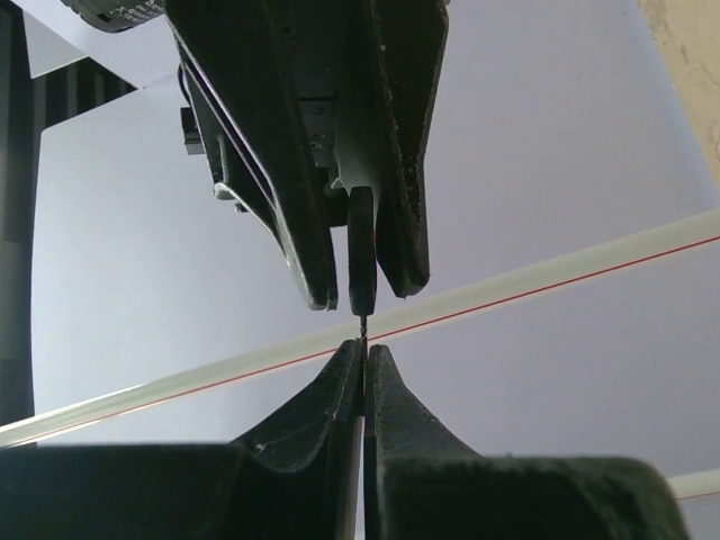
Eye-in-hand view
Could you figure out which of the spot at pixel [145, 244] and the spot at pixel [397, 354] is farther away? spot at pixel [145, 244]
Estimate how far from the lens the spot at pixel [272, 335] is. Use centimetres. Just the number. 79.8
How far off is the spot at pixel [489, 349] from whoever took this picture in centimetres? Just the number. 68.5
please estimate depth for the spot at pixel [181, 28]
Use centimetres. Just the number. 10.9
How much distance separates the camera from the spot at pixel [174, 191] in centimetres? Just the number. 92.5
